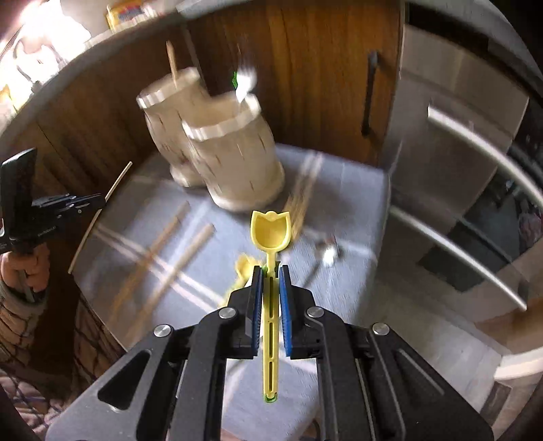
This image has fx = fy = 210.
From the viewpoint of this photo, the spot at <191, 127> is 17.5 cm away.
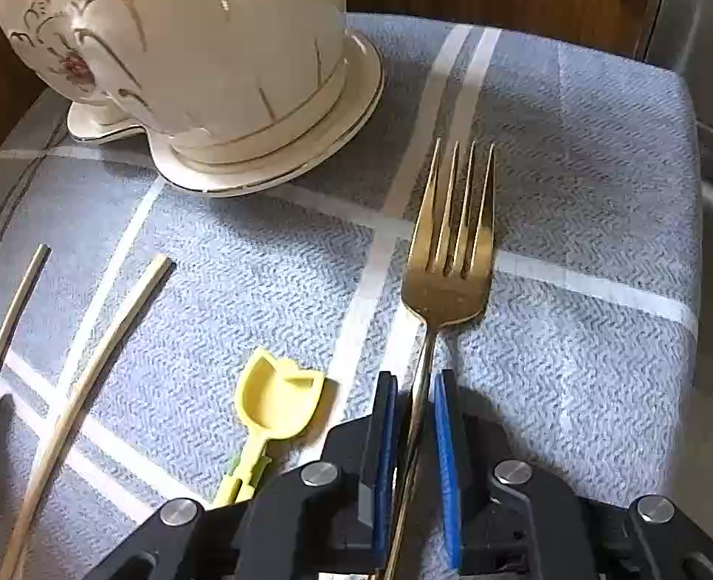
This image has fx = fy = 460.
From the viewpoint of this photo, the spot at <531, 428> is 11.6 cm away.
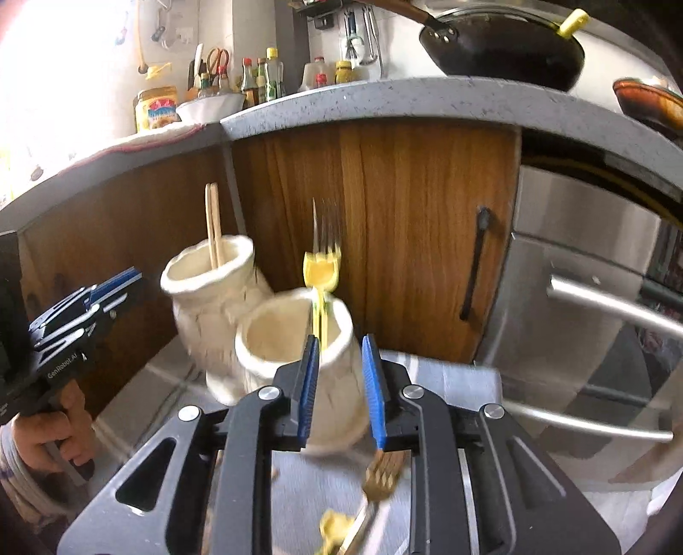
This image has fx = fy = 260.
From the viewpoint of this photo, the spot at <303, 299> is 19.7 cm away.
